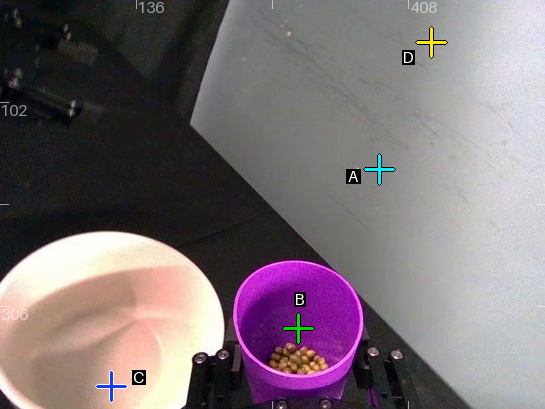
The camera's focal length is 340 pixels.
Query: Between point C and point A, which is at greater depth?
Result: point A
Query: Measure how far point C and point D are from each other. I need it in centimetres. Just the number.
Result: 70.4
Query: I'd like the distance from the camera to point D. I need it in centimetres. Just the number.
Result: 61.5
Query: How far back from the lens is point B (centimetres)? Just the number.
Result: 17.0
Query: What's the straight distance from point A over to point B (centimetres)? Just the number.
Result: 59.9
